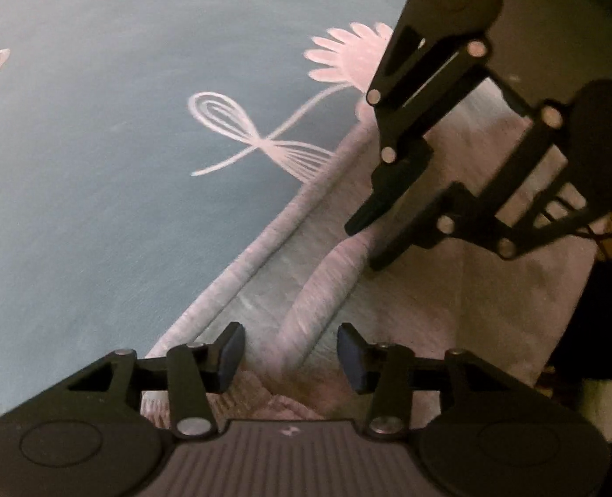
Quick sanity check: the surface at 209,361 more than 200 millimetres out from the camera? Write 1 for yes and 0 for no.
0
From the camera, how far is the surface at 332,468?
Maybe 47 millimetres.
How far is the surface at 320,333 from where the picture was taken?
Looks like 165 millimetres.
